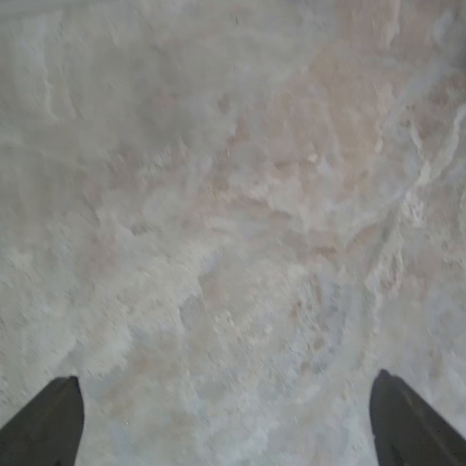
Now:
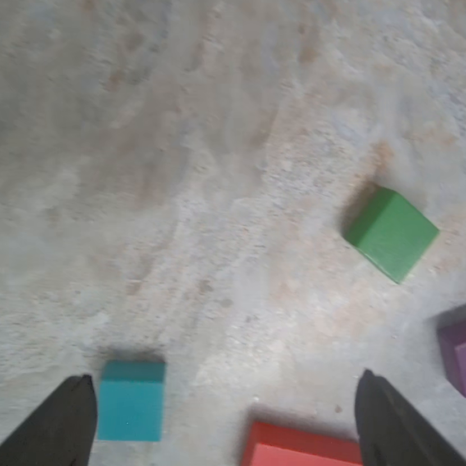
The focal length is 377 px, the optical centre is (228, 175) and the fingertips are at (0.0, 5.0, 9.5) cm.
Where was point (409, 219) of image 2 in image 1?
out of view
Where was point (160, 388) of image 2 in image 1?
out of view
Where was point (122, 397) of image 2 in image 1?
out of view
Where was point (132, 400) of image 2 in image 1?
out of view
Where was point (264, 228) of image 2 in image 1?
out of view
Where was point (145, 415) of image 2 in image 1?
out of view
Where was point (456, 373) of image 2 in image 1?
out of view
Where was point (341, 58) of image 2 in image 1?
[458, 379]
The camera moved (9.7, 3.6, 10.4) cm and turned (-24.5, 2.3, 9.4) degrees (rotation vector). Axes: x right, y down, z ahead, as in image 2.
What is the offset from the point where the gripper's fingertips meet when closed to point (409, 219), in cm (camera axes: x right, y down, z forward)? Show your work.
Same point in image 1: out of view, so can't triangulate
Depth by eye ≈ 16.9 cm
Right of the camera = (x - centre x) * depth / focal length = (409 - 228) * 16.9 / 377 = 8.1 cm
Down from the camera = (y - centre y) * depth / focal length = (219 - 175) * 16.9 / 377 = 2.0 cm
From the fingertips = (right, down, depth) - fingertips = (8.1, 2.0, 16.9) - (0.0, 5.0, 9.5) = (8.1, -3.0, 7.4) cm
Between the fingers? no
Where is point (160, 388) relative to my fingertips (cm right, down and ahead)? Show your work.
Same point in image 1: out of view, so can't triangulate
Depth by eye ≈ 16.8 cm
Right of the camera ≈ -3.0 cm
Down from the camera ≈ 8.9 cm
From the fingertips = (right, down, depth) - fingertips = (-3.0, 8.9, 16.8) - (0.0, 5.0, 9.5) = (-3.0, 3.9, 7.3) cm
Between the fingers? no
